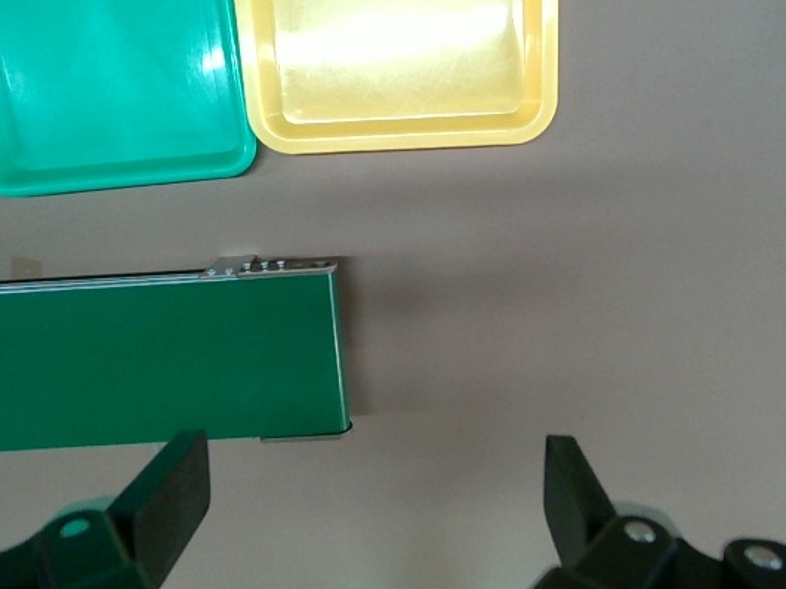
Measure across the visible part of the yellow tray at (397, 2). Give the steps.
Actual span ≈ 26.3 cm
Edges: (237, 18), (555, 18)
Span in pixels = 555 - 237 = 318 px
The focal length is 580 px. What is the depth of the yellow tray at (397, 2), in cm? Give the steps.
Depth = focal length · actual span / span in pixels = 580 · 26.3 / 318 = 48.0 cm
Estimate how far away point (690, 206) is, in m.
0.54
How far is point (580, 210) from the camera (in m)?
0.54
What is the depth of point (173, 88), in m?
0.51
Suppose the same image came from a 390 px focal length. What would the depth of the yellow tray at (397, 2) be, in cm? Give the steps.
Depth = focal length · actual span / span in pixels = 390 · 26.3 / 318 = 32.3 cm
